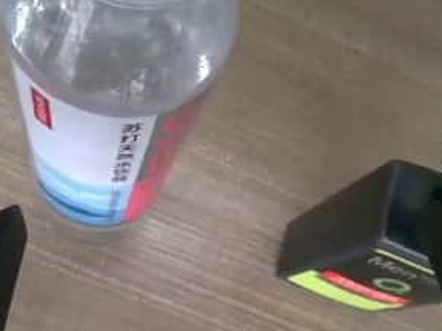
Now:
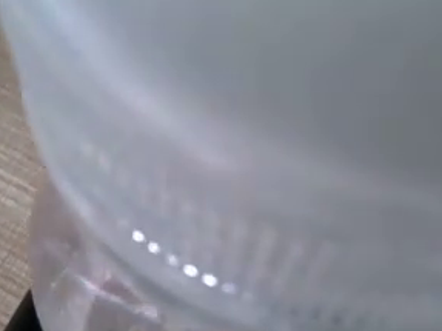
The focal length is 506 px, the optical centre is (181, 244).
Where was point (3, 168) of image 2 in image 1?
out of view
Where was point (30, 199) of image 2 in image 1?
out of view
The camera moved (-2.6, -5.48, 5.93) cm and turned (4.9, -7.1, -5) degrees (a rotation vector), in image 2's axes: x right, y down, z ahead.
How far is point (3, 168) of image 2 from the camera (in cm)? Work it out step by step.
Match in image 1: out of view, so can't triangulate
Depth ≈ 22.5 cm
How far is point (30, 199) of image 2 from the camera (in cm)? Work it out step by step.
Match in image 1: out of view, so can't triangulate
Depth ≈ 22.2 cm
